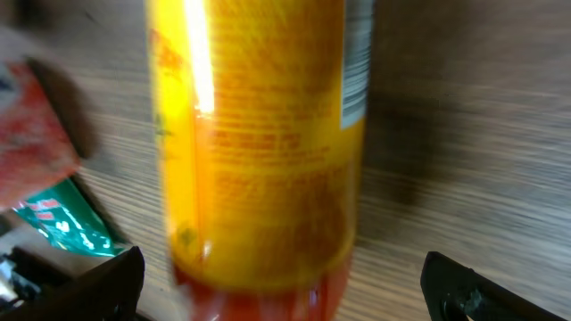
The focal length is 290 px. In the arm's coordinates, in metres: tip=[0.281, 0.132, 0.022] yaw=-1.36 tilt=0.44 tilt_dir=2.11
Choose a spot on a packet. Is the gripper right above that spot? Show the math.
Packet: at (56, 210)
Spot straight below the gripper: (282, 265)
Error right in the image ≈ -0.204 m
Error up in the image ≈ -0.073 m, ignoring height (the point only appears above the landing spot because of the viewpoint)
Image right, in the arm's axes = (cos(yaw), sin(yaw)) = (cos(-1.36), sin(-1.36)) = (0.209, -0.978)
Image up, in the arm's axes = (-sin(yaw), cos(yaw)) = (0.978, 0.209)
Move = error right × image right + error up × image up = -0.204 × (0.209, -0.978) + (-0.073) × (0.978, 0.209) = (-0.114, 0.184) m
New position = tip + move = (0.281, 0.132) + (-0.114, 0.184) = (0.167, 0.316) m
Distance to move = √((-0.114)² + 0.184²) = 0.216 m
Lined up (within 0.02 m)? 0.216 ≥ 0.02, so no
